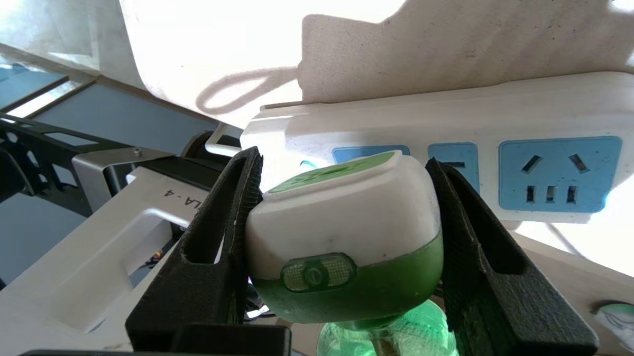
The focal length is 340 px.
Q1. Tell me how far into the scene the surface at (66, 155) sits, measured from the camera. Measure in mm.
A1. 474 millimeters

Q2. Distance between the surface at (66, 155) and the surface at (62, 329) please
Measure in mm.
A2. 277 millimeters

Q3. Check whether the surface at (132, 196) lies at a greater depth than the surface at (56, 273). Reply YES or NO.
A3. YES

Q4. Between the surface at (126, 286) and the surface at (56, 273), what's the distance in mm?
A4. 66 millimeters

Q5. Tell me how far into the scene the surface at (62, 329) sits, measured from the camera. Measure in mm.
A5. 295 millimeters

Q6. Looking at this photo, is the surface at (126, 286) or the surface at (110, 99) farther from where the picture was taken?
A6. the surface at (110, 99)

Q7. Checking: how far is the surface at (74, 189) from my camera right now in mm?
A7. 514 millimeters

